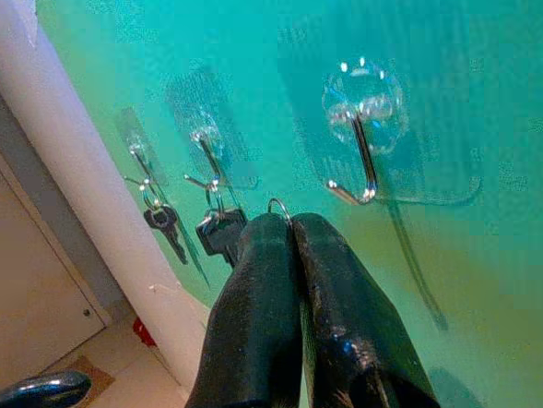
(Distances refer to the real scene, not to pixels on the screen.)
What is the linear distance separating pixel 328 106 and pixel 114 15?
0.460 ft

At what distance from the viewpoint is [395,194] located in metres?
0.111

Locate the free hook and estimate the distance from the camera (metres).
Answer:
(363, 160), 0.112 metres

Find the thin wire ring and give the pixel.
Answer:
(280, 205)

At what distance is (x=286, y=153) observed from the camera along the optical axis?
13.8 cm

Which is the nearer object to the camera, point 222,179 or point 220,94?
point 220,94

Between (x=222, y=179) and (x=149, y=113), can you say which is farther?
(x=149, y=113)

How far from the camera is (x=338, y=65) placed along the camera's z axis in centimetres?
10.2

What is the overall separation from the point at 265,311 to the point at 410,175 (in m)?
0.062

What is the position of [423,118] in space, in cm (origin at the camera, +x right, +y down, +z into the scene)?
(3.8, -2.1, 9.3)

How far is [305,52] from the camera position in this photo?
108mm

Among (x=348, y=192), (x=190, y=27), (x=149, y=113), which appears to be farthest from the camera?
(x=149, y=113)

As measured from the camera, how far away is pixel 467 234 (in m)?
0.100

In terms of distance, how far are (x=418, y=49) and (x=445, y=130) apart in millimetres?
20

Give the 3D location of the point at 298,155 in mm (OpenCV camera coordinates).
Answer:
(10, -17, 133)

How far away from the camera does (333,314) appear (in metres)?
0.062

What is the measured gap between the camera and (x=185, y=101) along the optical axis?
0.174 m

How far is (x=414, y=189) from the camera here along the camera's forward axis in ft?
0.344

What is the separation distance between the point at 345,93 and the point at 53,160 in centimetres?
71.3
